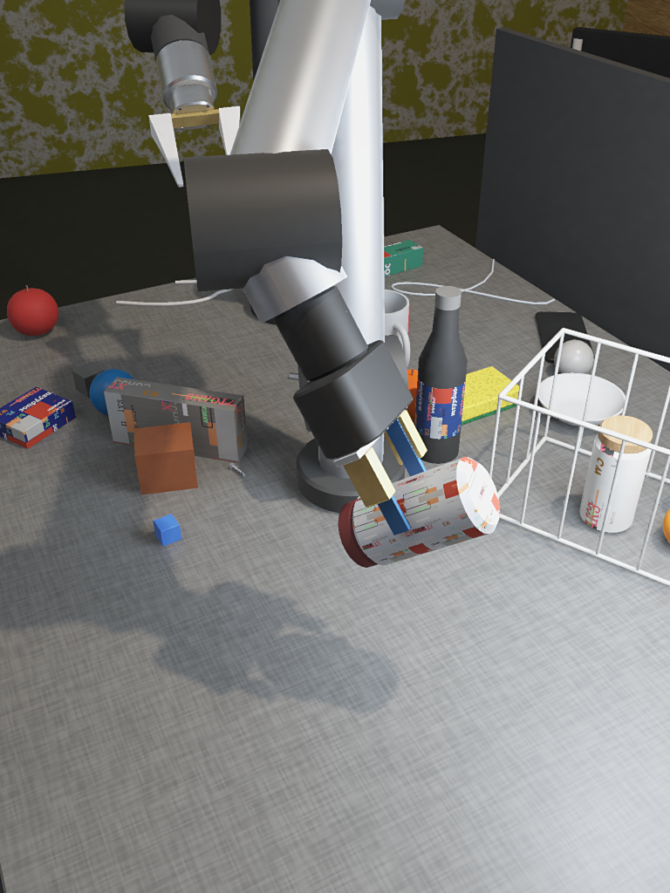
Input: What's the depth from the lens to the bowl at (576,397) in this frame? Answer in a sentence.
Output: Along the camera's viewing axis, the bowl at (576,397) is 1.252 metres out.
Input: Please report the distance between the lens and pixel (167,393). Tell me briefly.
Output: The z-distance from the camera to pixel (167,393) is 1.123 metres.
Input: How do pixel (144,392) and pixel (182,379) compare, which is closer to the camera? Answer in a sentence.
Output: The nearer to the camera, of pixel (144,392) and pixel (182,379), is pixel (144,392).
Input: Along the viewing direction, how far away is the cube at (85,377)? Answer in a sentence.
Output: Measured from the camera, the cube at (85,377) is 1.250 metres away.
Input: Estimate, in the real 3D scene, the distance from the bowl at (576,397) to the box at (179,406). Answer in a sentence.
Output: Between the bowl at (576,397) and the box at (179,406), the distance is 0.561 metres.
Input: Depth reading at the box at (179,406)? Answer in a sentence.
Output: Relative to the camera, the box at (179,406) sits at a depth of 1.111 metres.
